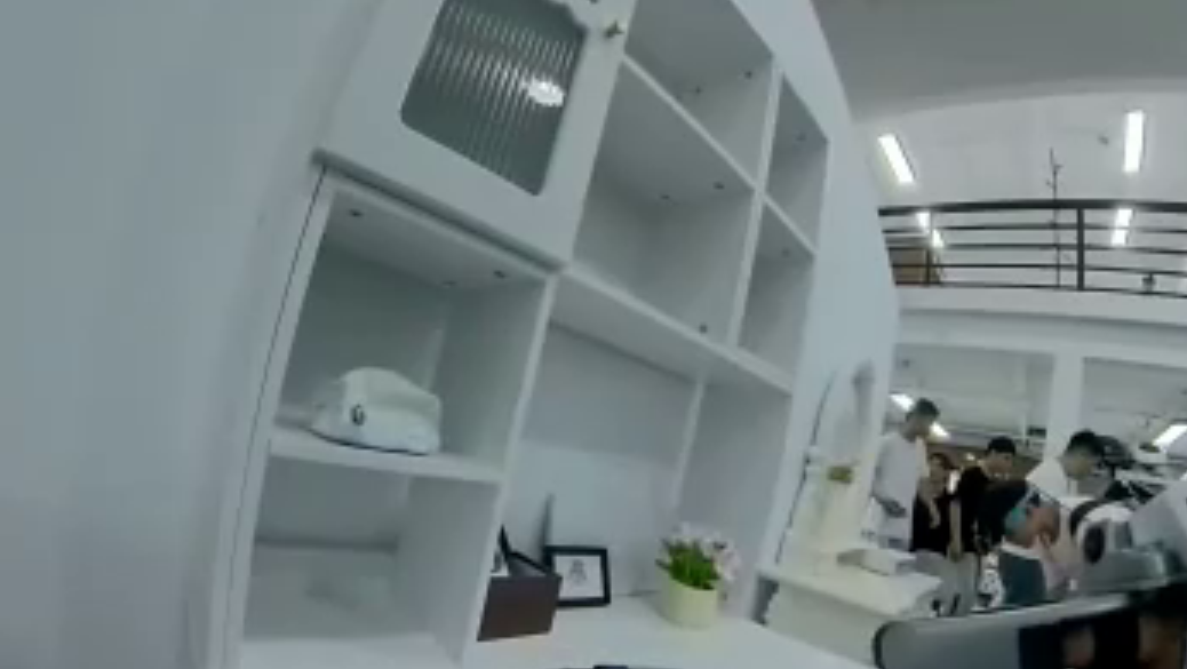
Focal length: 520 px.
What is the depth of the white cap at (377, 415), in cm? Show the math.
Actual size ~ 8.4 cm
Endpoints: (373, 449), (384, 367)
Size in the image = sqrt((384 - 373)**2 + (449 - 367)**2) = 83 px
Depth = focal length * actual size / size in the image = 520 * 8.4 / 83 = 52.6 cm
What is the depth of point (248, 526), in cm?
41.0
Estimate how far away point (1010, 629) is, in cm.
15.7
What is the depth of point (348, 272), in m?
0.655
